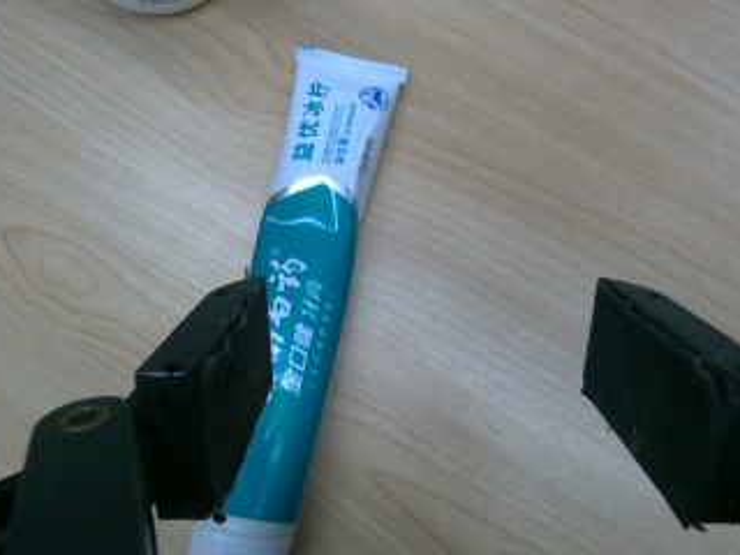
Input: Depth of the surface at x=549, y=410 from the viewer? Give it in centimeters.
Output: 17.2
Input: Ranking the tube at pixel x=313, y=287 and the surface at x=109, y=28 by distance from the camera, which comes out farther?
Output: surface at x=109, y=28
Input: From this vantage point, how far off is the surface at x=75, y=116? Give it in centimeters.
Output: 21.1
